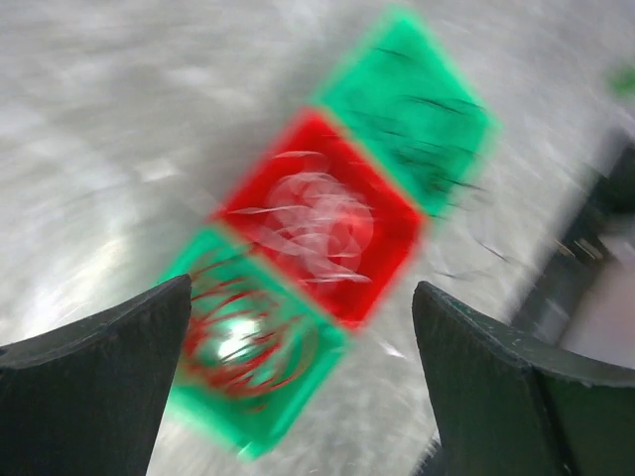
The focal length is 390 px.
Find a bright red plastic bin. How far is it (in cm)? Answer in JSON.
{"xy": [316, 210], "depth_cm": 37.2}
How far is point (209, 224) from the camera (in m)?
0.274
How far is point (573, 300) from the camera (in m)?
0.532
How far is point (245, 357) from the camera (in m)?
0.353
